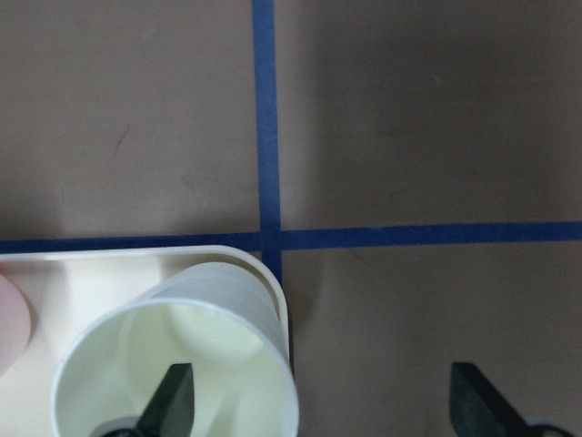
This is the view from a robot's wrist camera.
Prompt: How far from the camera would you say the point at (174,238) is (inches)? Digits only.
Response: 8.1

Prompt: Give me the range from the camera to the point at (39,139). Use inches. Digits only.
Response: 7.7

Prompt: From this vantage point, how far off is the point at (363,150) (inches)? Digits only.
Response: 7.8

